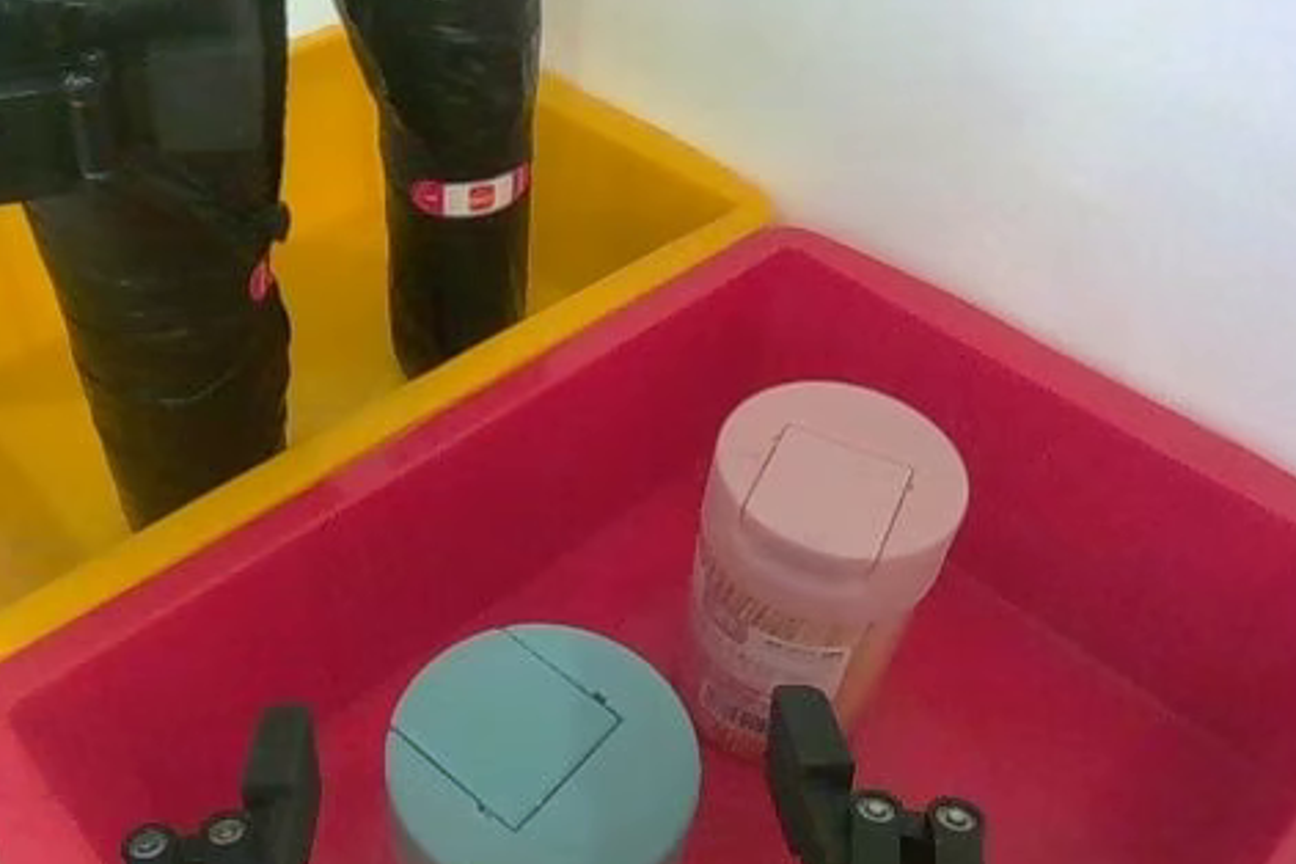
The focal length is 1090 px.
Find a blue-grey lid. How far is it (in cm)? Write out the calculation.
Position in the image: (535, 837)
Opposite edges: (390, 745), (698, 789)
Apparent size = √((698 − 390)² + (789 − 745)²) = 311 px
Actual size ≈ 4.7 cm
Depth = focal length × actual size / apparent size = 1090 × 4.7 / 311 = 16.5 cm
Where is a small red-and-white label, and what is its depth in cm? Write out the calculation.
Position in the image: (466, 193)
Opposite edges: (414, 203), (526, 188)
Apparent size = √((526 − 414)² + (203 − 188)²) = 113 px
Actual size ≈ 3.1 cm
Depth = focal length × actual size / apparent size = 1090 × 3.1 / 113 = 29.9 cm
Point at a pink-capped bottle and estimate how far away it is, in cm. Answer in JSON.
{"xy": [824, 543], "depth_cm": 19.8}
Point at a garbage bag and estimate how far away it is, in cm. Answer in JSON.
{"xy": [177, 348], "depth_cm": 22.6}
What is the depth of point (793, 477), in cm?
20.8
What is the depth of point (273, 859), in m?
0.14
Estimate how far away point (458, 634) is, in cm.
27.7
